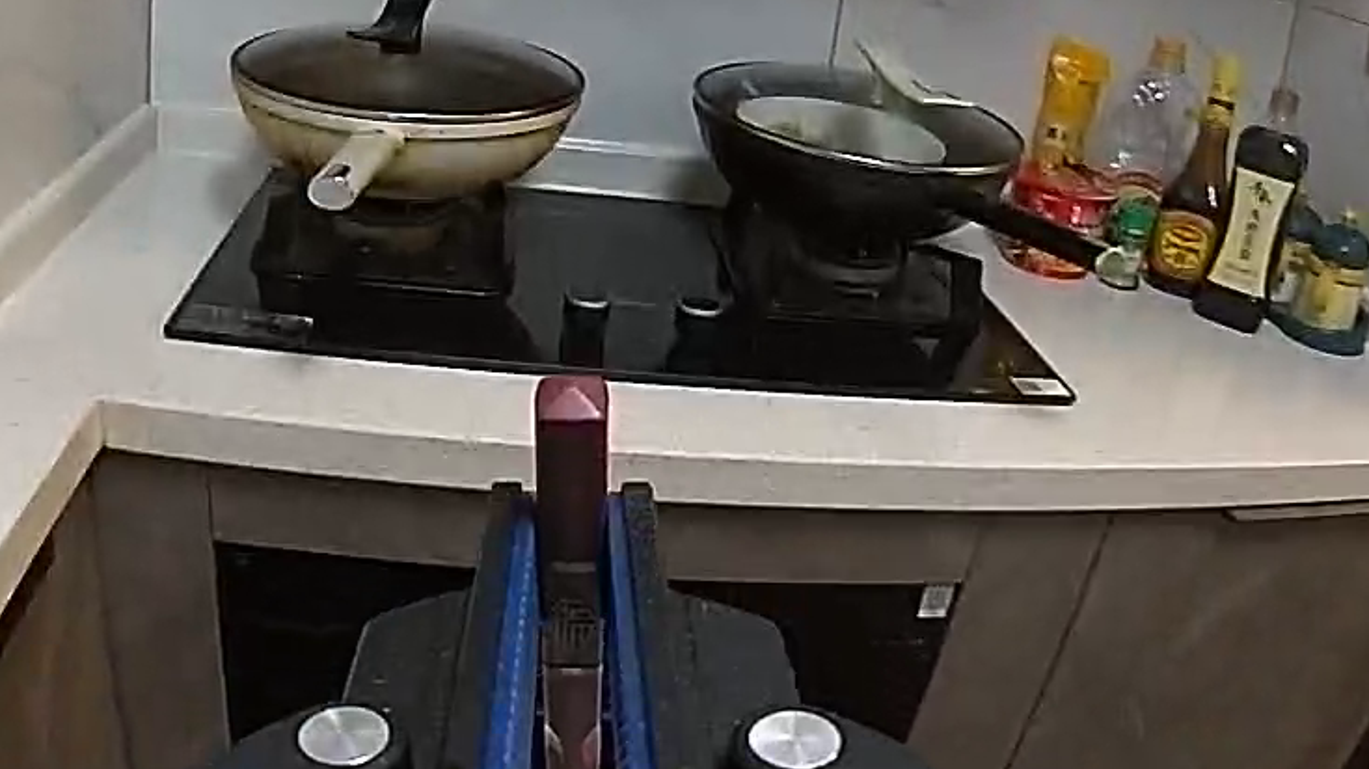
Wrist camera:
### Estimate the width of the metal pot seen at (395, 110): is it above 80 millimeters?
yes

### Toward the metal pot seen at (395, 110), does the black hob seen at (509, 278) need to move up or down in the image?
up

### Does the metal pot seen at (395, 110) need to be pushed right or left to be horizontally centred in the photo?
right

